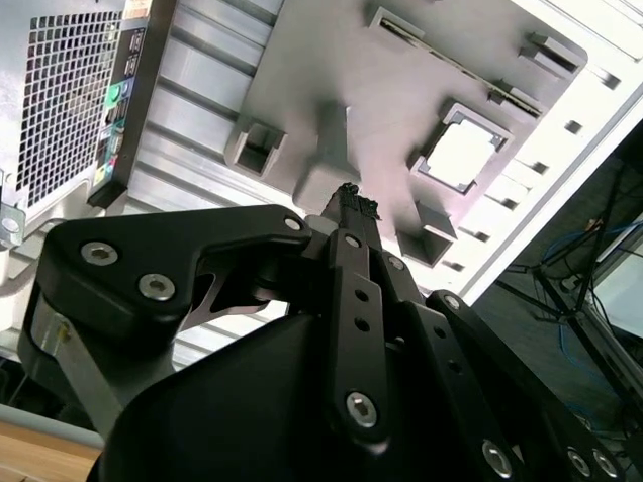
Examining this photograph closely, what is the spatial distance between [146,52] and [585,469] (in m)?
0.335

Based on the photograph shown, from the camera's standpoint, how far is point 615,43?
29.3cm

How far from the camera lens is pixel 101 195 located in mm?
327

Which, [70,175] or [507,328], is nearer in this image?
[70,175]

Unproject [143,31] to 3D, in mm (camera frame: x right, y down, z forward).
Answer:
(-127, -149, 282)

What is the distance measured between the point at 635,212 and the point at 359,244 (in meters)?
1.499

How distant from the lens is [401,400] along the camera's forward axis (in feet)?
0.259

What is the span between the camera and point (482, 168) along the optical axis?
34.1 cm

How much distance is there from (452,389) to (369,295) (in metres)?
0.028

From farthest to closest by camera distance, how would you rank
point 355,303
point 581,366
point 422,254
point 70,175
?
point 581,366, point 422,254, point 70,175, point 355,303

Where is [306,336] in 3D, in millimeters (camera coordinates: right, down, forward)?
(-3, 20, 83)

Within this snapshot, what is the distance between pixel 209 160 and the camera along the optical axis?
353mm

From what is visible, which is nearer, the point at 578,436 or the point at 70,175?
the point at 578,436

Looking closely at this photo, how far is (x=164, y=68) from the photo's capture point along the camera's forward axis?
0.313 metres

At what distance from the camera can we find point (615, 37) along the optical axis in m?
0.291

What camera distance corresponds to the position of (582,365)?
165.1 centimetres

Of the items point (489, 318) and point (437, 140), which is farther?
point (489, 318)

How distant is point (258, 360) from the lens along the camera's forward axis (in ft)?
0.236

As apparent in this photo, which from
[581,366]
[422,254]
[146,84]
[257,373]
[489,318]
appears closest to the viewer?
[257,373]

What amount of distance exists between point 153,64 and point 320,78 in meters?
0.126

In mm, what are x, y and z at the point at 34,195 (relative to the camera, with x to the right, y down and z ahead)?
(-169, -27, 233)

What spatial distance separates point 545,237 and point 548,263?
0.422ft

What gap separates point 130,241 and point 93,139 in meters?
0.244
